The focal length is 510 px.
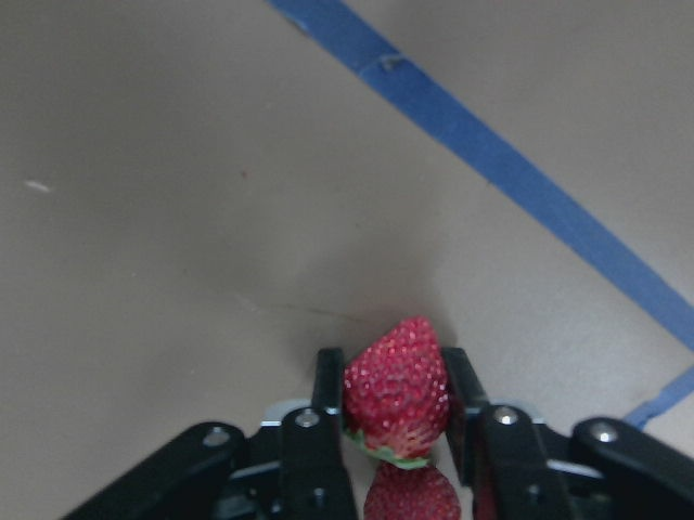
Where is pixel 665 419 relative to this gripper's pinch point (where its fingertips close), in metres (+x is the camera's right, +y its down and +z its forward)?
(0.092, 0.015, 0.009)

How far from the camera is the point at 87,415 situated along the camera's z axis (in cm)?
15.9

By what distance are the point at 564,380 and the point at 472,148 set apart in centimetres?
8.3

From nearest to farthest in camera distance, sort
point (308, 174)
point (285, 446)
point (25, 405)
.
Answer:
point (285, 446), point (308, 174), point (25, 405)

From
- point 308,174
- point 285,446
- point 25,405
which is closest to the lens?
point 285,446

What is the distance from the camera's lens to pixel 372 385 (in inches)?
5.07

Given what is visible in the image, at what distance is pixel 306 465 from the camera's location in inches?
3.60

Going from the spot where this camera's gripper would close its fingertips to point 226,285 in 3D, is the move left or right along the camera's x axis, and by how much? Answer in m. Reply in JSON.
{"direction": "left", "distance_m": 0.047}

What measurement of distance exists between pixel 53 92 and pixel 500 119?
0.103 metres

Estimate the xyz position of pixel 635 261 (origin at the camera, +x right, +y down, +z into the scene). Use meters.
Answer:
(0.077, 0.001, 0.139)

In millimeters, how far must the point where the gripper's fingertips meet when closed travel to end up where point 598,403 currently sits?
67

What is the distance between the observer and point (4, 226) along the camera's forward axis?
5.07 inches

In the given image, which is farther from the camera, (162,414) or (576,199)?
(162,414)

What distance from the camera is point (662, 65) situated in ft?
0.378

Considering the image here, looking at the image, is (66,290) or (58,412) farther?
(58,412)

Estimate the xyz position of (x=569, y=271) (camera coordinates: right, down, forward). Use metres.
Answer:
(0.059, 0.004, 0.139)

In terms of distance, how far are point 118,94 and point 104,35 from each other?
1.2 centimetres

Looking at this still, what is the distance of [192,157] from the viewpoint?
0.122 metres

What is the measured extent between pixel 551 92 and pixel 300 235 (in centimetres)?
6.9

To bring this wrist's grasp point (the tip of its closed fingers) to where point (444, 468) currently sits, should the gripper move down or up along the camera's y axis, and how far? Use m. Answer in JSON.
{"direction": "down", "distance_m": 0.033}

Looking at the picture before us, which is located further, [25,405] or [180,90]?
[25,405]

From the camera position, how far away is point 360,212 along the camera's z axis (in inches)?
5.10

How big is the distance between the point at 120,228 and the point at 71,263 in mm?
18

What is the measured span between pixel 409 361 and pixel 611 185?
0.068 meters

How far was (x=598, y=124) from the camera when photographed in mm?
121

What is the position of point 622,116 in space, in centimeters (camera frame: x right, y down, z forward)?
(6.4, -3.4, 12.0)

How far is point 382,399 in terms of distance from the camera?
0.127m
